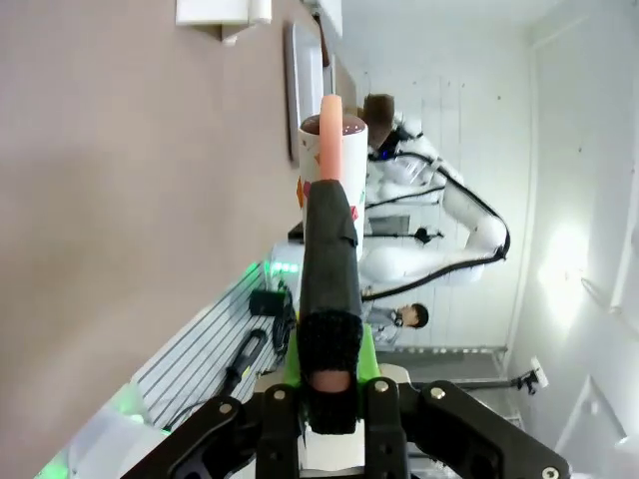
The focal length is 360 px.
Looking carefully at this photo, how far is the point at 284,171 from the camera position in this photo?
74.7cm

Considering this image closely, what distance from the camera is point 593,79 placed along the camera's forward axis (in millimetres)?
2098

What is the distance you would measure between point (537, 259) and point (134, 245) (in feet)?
13.065

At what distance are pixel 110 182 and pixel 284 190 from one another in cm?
50.1

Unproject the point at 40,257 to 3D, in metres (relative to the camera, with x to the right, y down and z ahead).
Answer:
(-0.200, 0.000, 0.196)

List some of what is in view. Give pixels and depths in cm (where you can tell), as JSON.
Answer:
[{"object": "table", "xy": [121, 200], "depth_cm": 28.3}, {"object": "roll", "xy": [260, 11]}]

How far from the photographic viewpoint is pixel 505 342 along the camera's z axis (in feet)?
13.748

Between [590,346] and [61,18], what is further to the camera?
[590,346]

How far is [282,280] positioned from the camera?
108.7 cm

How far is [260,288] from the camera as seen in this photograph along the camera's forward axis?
1.008 metres

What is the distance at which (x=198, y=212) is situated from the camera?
420mm

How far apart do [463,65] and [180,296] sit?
4.134 m

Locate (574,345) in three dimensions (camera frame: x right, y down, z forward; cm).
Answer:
(206.1, 72.7, 244.7)

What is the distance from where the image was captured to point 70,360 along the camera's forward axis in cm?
22.2

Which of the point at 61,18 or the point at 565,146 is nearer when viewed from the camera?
the point at 61,18

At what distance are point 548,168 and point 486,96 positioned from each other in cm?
106.4

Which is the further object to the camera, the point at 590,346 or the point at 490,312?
the point at 490,312

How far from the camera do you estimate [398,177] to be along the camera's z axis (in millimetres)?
1230
